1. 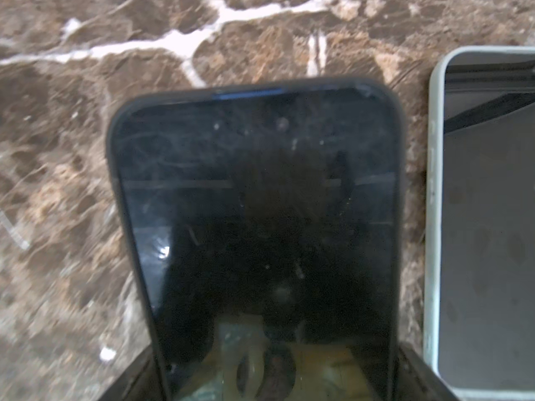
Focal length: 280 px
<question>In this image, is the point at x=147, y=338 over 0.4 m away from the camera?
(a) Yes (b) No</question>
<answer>b</answer>
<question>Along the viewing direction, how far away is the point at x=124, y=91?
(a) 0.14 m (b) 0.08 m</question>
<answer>a</answer>
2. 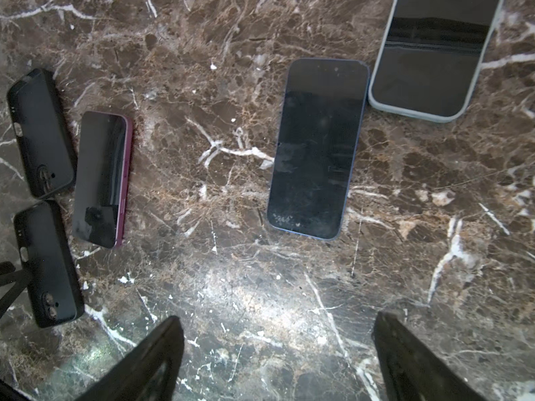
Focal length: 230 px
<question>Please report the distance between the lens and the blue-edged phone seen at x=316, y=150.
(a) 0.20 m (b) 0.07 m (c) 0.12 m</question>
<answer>a</answer>
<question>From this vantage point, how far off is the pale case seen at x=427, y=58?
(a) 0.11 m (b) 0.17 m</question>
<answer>b</answer>
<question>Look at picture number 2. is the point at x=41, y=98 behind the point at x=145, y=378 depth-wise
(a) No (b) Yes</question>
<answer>b</answer>
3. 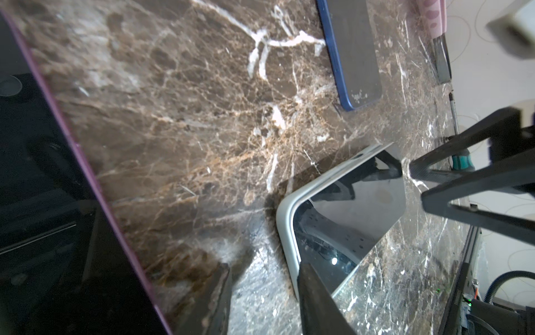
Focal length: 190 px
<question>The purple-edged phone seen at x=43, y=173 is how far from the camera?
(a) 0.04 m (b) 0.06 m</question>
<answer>b</answer>
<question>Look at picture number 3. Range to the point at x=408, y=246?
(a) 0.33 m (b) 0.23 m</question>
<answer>b</answer>
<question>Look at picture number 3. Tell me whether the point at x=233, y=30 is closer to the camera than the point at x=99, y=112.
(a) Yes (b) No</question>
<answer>b</answer>
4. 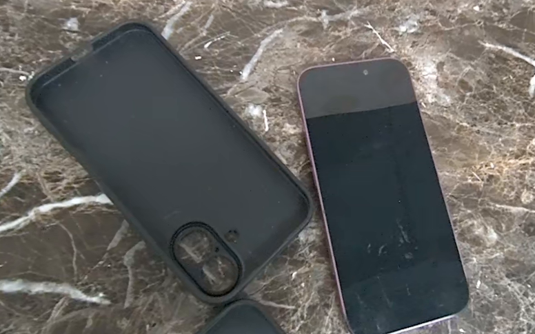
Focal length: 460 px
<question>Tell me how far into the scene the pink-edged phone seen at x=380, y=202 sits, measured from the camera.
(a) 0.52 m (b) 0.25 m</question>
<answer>b</answer>
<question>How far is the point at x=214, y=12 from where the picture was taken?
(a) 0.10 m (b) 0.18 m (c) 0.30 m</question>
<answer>c</answer>
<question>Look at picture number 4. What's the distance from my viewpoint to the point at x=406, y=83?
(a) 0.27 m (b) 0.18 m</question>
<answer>a</answer>
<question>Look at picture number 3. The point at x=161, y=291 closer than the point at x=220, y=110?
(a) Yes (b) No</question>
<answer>a</answer>
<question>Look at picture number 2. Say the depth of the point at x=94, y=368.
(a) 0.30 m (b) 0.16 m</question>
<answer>a</answer>
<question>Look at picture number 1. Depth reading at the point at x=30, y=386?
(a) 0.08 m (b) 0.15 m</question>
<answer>b</answer>
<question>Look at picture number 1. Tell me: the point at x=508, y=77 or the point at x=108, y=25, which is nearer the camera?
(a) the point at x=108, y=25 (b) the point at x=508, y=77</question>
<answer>b</answer>
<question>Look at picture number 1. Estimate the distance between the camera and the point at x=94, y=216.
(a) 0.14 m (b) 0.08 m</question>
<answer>a</answer>
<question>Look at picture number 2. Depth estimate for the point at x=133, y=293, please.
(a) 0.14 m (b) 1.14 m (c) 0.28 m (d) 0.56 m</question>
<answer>c</answer>
